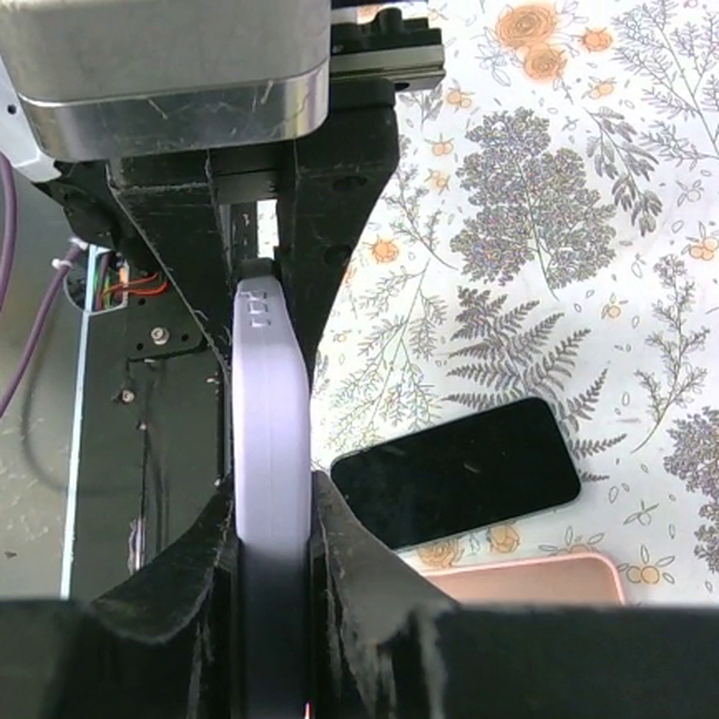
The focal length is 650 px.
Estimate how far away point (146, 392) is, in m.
0.510
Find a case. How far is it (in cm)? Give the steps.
Pixel: (271, 401)
Opposite edges: (235, 502), (312, 500)
Apparent size = √((312 − 235)² + (502 − 500)²) = 77 px
Physical size ≈ 1.2 cm
Distance from the camera = focal length × physical size ÷ apparent size = 650 × 1.2 ÷ 77 = 10.1 cm
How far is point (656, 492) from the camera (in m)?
0.374
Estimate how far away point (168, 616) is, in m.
0.070
